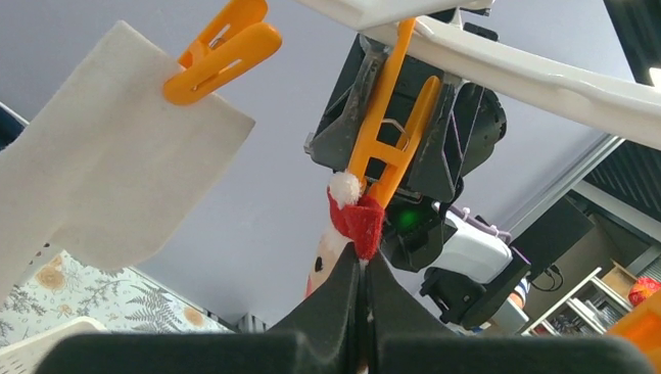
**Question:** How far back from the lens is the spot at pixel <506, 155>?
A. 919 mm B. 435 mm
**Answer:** A

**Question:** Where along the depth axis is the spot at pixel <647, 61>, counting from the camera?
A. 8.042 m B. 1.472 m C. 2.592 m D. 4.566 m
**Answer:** C

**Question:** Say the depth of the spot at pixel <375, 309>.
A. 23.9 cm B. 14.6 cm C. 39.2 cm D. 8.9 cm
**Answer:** D

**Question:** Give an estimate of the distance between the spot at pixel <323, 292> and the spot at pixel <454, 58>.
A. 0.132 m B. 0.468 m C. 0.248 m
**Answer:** A

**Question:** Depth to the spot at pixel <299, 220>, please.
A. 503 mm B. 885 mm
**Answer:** B

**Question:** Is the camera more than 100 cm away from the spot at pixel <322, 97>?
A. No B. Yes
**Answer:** A

